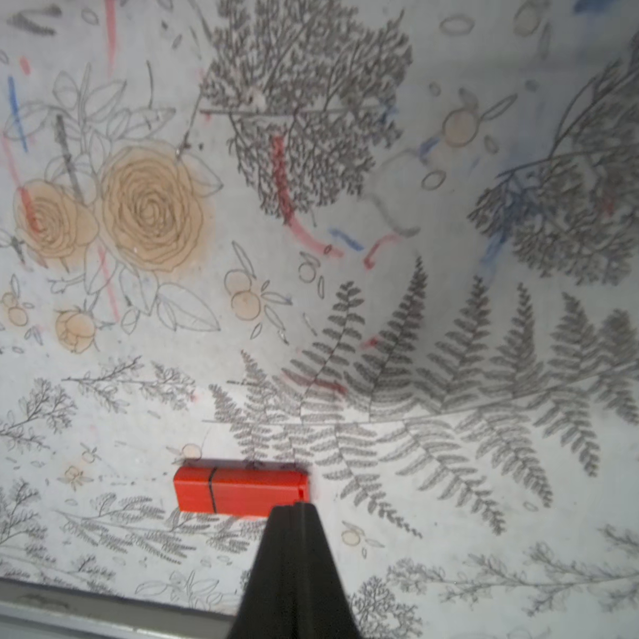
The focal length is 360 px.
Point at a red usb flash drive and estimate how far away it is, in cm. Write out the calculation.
Location: (228, 491)
Edges: (175, 488), (309, 495)
Size in pixels = sqrt((309 - 175)^2 + (495 - 488)^2) = 134 px
Real size ≈ 5.5 cm
Depth = focal length * real size / size in pixels = 360 * 5.5 / 134 = 14.8 cm
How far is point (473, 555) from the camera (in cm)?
13.9
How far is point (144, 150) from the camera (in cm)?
11.6
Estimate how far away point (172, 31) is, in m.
0.104
